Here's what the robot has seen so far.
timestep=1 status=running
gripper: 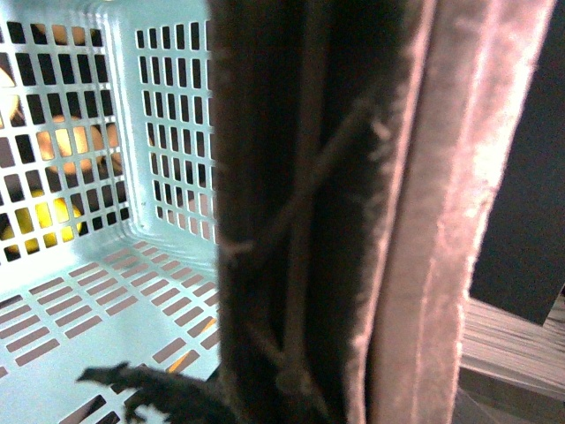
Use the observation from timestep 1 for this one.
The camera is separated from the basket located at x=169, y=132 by 0.304 m.
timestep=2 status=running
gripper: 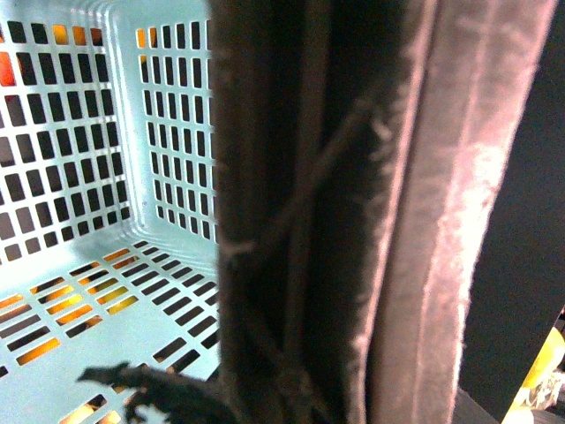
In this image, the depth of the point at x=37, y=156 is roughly 0.271 m.
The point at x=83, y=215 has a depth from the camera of 0.313 m.
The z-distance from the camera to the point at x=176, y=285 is 0.297 m.
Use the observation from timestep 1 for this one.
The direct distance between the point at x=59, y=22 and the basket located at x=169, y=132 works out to 0.108 m.
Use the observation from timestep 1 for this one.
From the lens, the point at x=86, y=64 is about 0.280 m away.
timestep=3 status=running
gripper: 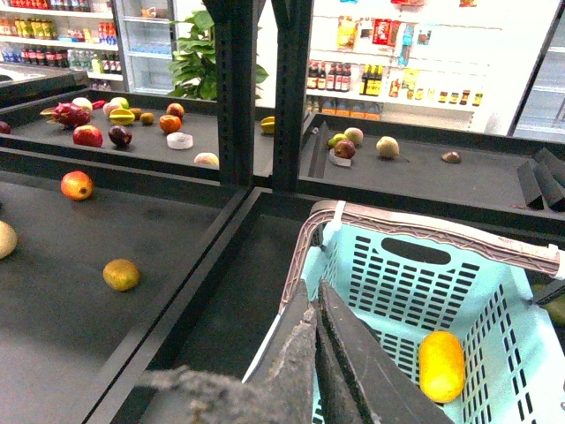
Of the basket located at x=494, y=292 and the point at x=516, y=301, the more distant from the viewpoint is the basket located at x=494, y=292.
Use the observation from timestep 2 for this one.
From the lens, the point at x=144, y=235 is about 0.350 m away.
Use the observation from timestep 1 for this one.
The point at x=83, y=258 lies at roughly 0.318 m from the camera.
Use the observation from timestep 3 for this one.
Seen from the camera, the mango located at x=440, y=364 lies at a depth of 0.509 m.
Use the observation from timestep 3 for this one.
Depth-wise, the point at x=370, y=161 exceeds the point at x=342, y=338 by 1.264 m.
